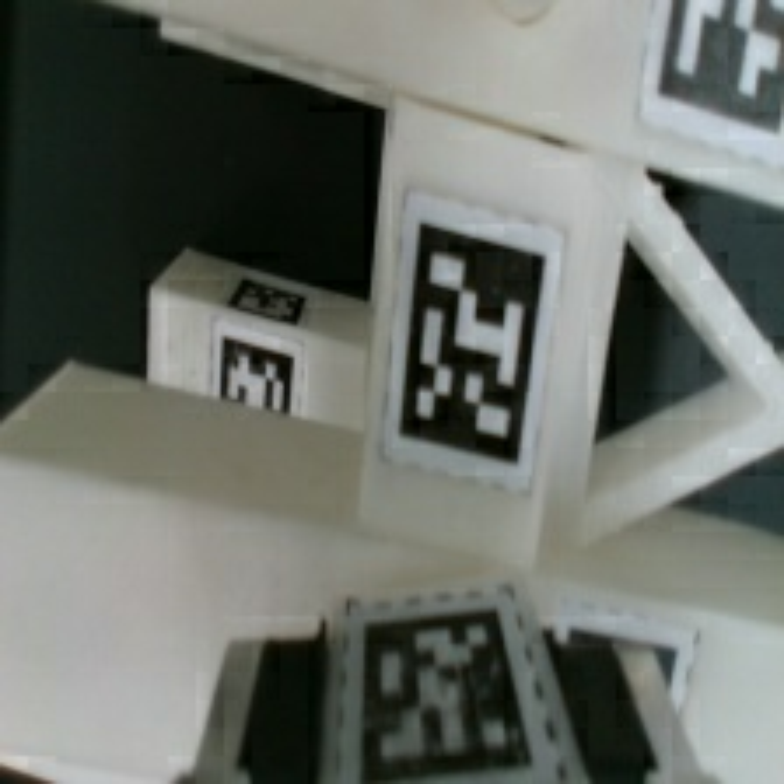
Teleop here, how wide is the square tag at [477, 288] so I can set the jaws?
Approximately 2.4 cm

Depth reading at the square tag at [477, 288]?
Approximately 8.5 cm

